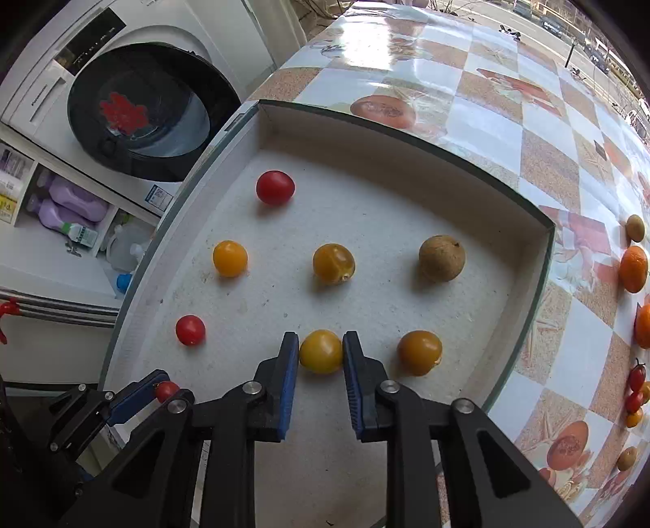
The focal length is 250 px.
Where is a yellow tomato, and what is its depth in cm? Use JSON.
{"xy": [321, 351], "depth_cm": 10.9}
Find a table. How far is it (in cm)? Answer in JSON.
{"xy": [488, 122], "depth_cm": 13.8}
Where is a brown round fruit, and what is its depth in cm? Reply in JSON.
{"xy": [442, 258], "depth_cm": 10.8}
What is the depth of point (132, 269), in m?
0.702
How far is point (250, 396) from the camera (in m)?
0.073
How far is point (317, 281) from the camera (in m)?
0.141
